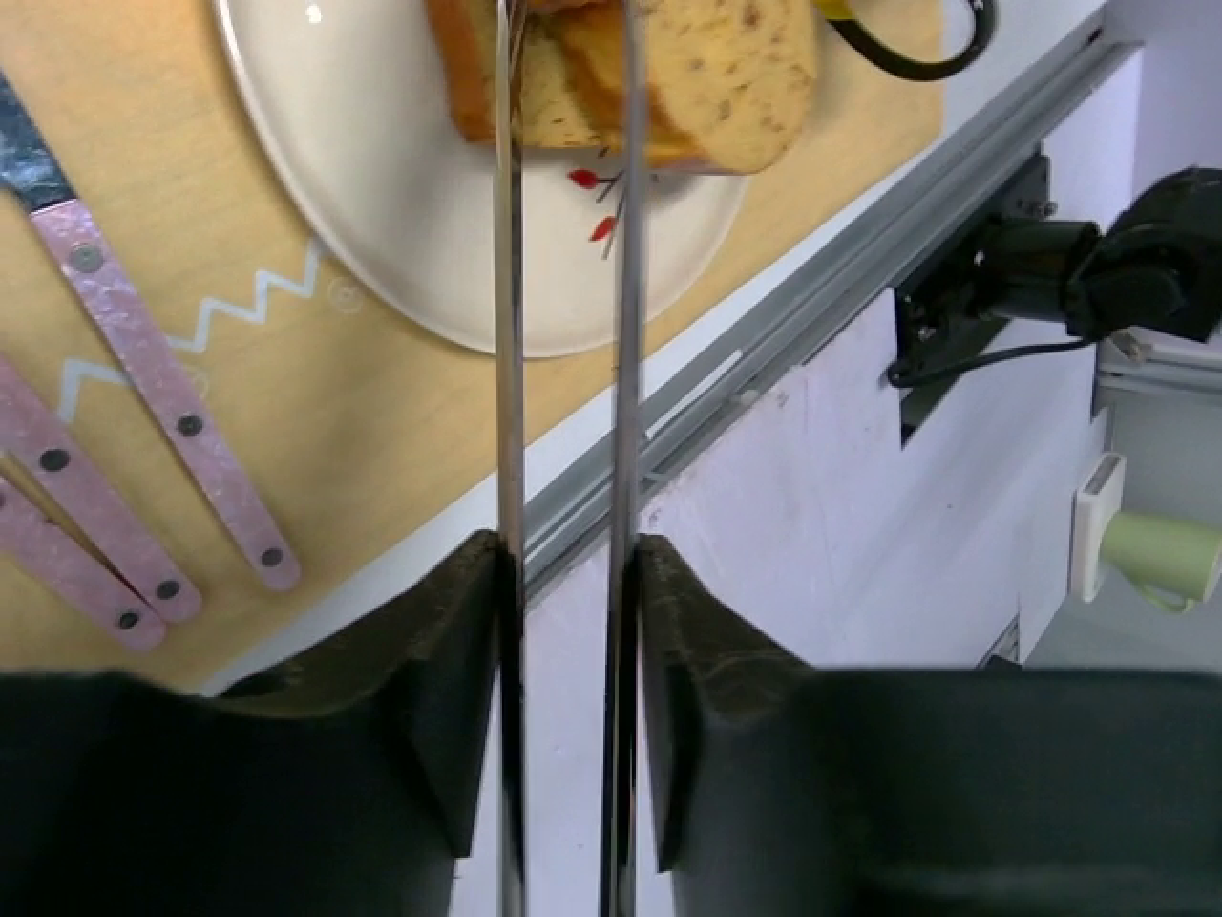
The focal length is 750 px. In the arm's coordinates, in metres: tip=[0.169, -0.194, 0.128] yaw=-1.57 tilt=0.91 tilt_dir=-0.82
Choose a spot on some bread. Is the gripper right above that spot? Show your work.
Bread: at (732, 62)
Going straight down, the gripper lands at: (328, 435)
Error right in the picture ≈ 0.112 m
Error up in the picture ≈ 0.108 m
Picture right, in the arm's axes = (cos(yaw), sin(yaw)) = (cos(-1.57), sin(-1.57)) = (0.001, -1.000)
Picture up, in the arm's axes = (-sin(yaw), cos(yaw)) = (1.000, 0.001)
Move = error right * picture right + error up * picture up = 0.112 * (0.001, -1.000) + 0.108 * (1.000, 0.001) = (0.108, -0.112) m
New position = tip + move = (0.169, -0.194) + (0.108, -0.112) = (0.277, -0.306) m
Distance to move = sqrt(0.108^2 + (-0.112)^2) = 0.156 m
Lined up (within 0.02 m)? 0.156 >= 0.02, so no
